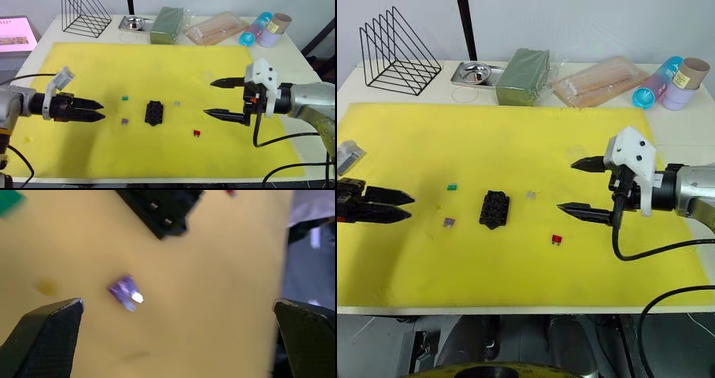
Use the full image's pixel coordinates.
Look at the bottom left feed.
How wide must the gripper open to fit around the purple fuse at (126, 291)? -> 2.0 centimetres
